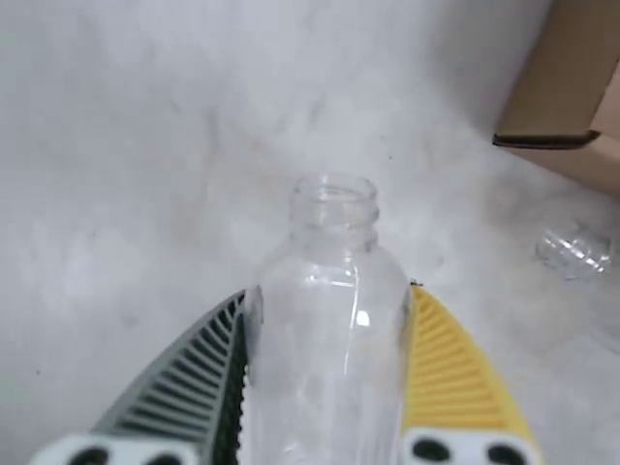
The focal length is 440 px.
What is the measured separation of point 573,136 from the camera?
11.5 cm

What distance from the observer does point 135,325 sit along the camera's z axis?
0.167 metres

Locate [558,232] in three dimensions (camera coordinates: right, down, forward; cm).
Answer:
(9.6, 0.0, 17.0)

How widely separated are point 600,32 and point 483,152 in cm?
5.4

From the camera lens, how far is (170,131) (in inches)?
6.13

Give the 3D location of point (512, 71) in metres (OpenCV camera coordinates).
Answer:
(0.073, -0.059, 0.159)

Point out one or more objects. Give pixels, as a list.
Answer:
- uncapped clear bottle (331, 339)

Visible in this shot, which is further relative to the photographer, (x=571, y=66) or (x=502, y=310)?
(x=502, y=310)

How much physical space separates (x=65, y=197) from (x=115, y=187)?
0.018 metres

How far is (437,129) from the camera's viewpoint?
0.161 m

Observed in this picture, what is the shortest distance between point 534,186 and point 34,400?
210mm

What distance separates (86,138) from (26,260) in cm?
5.0

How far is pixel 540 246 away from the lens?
0.171 metres

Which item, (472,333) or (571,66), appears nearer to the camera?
(571,66)

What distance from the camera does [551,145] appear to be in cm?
12.8

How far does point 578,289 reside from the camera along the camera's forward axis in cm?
17.5

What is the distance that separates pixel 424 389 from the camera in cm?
9.4

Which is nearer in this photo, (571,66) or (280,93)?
(571,66)
